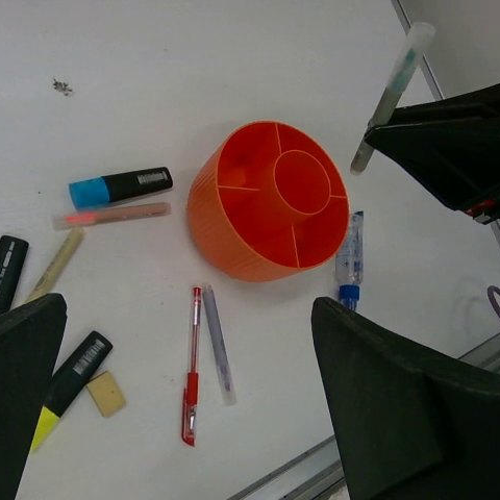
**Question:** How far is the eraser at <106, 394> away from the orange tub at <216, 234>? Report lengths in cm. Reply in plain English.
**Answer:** Approximately 16.8 cm.

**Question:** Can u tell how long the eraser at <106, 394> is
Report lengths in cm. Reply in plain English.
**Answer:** It's 3.5 cm long.

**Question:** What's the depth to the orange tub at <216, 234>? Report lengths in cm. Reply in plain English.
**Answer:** Depth: 36.8 cm.

